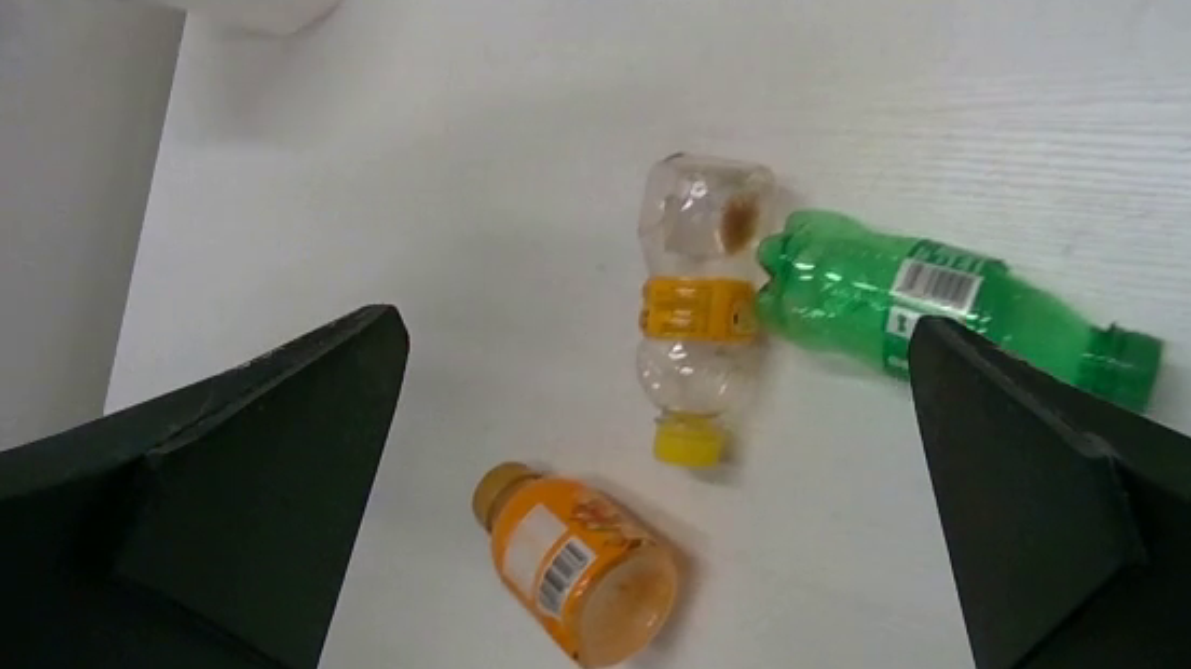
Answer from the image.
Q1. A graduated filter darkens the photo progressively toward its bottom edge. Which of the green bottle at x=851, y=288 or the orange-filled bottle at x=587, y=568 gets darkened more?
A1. the orange-filled bottle

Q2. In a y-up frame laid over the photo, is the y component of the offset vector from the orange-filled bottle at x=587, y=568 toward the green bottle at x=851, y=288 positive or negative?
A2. positive

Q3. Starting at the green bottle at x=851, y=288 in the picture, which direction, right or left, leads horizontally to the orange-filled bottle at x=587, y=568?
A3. left

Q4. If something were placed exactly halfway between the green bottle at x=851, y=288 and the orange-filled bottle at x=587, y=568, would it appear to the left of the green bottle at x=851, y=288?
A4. yes

